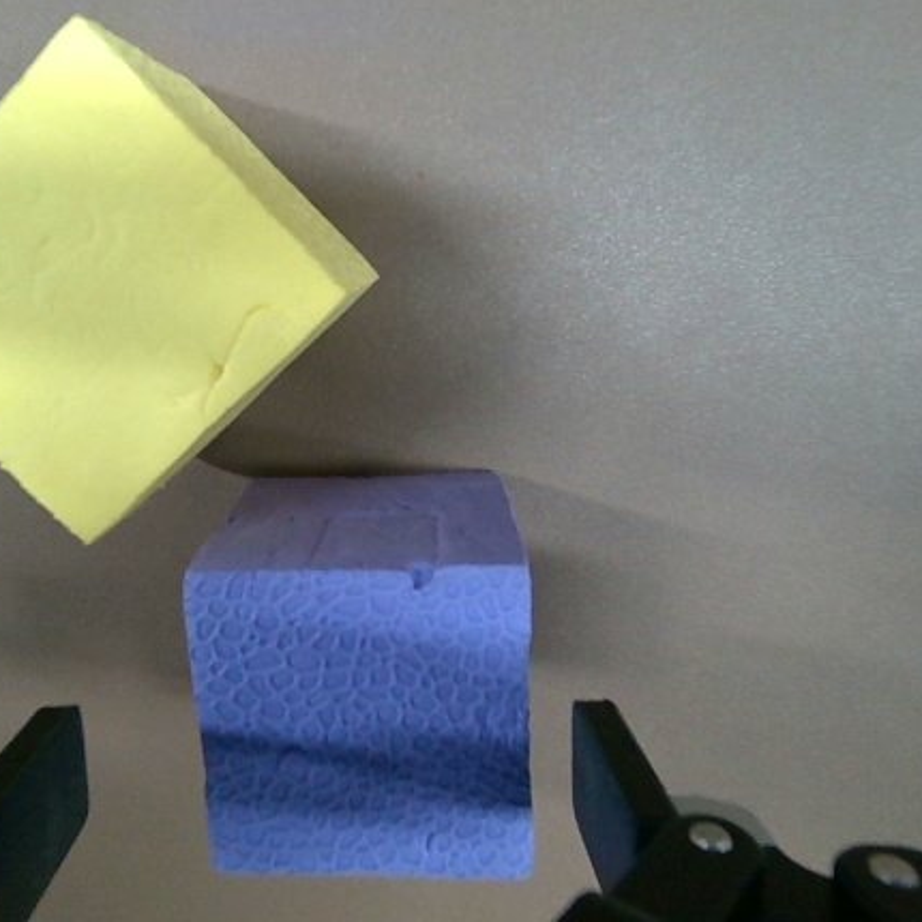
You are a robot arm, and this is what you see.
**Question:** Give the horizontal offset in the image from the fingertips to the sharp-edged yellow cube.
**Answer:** I'd say 32mm to the left.

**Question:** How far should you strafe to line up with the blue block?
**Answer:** Looks like 6mm to the right.

